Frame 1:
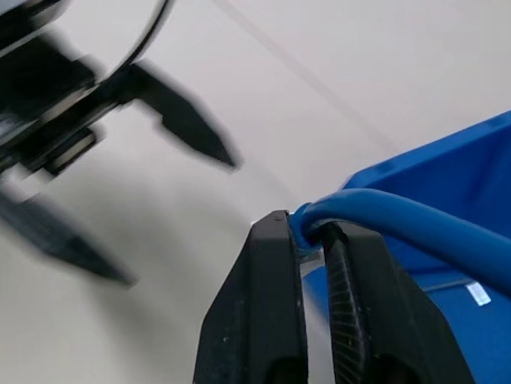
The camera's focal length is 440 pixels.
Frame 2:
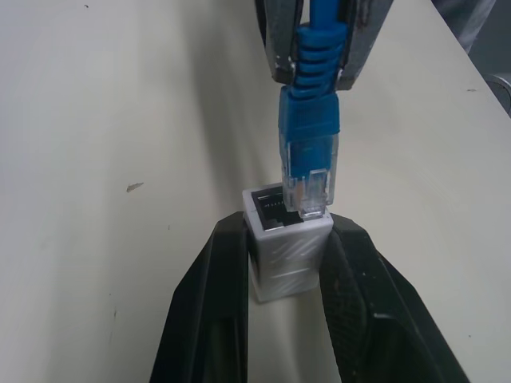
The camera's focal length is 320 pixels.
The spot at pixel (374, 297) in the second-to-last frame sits 6.7 centimetres from the camera.
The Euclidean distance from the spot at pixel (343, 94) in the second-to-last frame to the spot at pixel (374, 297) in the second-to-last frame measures 36.4 centimetres.
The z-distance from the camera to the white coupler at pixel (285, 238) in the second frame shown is 8.0 centimetres.
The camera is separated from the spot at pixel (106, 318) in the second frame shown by 9.7 centimetres.
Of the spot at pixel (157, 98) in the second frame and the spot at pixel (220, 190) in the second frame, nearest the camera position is the spot at pixel (220, 190) in the second frame.
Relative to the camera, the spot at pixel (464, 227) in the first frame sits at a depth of 6.1 centimetres.
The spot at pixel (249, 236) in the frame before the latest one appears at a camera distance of 8.2 centimetres.
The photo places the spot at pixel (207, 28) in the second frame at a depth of 16.7 centimetres.
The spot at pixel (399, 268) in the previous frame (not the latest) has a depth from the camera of 7.3 centimetres.
